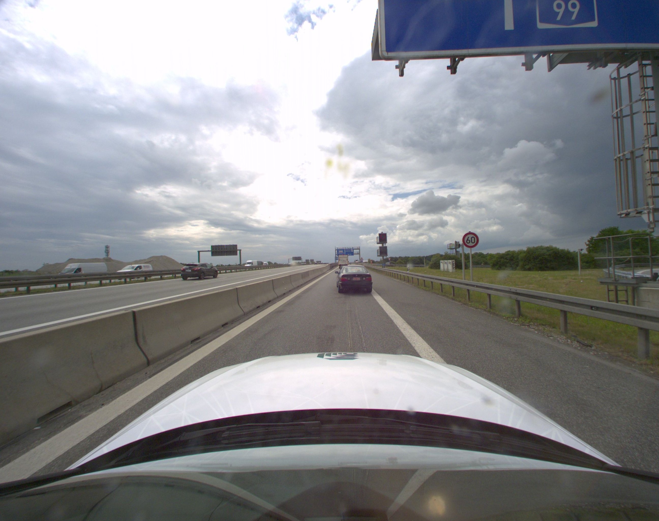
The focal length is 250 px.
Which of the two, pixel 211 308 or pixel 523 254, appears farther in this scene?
pixel 523 254

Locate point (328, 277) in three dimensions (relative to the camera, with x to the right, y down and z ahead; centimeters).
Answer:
(-55, 181, 2403)

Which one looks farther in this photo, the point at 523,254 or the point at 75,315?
the point at 523,254

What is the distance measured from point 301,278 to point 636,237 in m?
15.0

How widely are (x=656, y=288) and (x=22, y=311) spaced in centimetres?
1765

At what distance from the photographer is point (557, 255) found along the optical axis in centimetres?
3403

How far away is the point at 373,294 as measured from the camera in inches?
443

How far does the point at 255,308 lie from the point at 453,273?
28755 mm

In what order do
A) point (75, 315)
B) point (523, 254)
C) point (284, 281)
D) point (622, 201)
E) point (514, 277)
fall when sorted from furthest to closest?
point (523, 254) → point (514, 277) → point (284, 281) → point (75, 315) → point (622, 201)

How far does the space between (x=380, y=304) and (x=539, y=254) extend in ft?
120

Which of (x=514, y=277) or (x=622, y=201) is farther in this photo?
(x=514, y=277)

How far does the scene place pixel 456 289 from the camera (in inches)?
433

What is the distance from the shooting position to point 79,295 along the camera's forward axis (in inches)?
483

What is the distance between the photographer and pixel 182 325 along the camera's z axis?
15.5 ft

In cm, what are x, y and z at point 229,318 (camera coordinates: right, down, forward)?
(-268, 149, 630)

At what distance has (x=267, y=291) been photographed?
9.85 metres

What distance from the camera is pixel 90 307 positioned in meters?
8.99

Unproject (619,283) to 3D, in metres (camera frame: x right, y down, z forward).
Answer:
(7.03, 0.60, 6.08)

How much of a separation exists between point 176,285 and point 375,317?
1711cm

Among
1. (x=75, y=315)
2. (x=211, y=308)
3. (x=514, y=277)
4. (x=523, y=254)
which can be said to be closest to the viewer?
(x=211, y=308)

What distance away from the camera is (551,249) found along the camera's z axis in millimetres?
34391

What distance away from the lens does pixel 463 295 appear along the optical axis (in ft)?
33.6

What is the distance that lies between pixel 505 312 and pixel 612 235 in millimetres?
3014
